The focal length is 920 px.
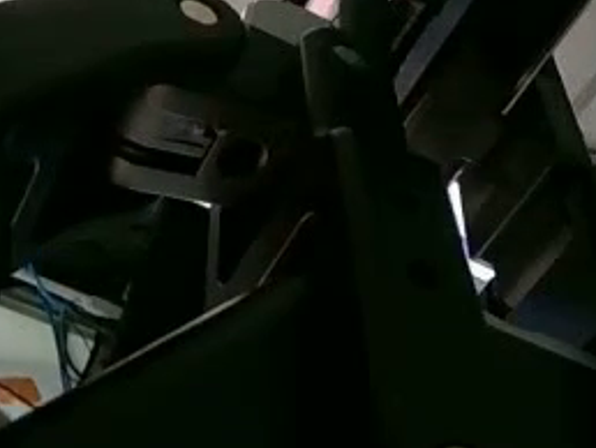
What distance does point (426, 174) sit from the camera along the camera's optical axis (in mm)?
96

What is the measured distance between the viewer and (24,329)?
1.35 metres

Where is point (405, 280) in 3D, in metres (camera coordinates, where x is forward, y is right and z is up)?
(0.082, 0.010, -0.005)

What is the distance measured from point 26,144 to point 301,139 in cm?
3.1

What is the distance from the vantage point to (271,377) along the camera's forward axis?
7.8 centimetres

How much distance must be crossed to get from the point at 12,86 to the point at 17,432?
0.111ft

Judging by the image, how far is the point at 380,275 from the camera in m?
0.08

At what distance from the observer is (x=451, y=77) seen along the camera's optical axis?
0.13 metres

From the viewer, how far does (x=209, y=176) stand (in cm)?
11.1

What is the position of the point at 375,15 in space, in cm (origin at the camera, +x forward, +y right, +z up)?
(12.2, 1.1, 2.8)

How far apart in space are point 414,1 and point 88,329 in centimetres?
122.6

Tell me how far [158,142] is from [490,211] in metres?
0.05

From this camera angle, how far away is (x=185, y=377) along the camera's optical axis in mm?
75

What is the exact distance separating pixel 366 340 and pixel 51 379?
139.6cm

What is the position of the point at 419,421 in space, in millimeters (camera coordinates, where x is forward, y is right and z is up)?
(70, 9, -15)

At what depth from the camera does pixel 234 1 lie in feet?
0.93

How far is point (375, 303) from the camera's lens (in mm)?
78
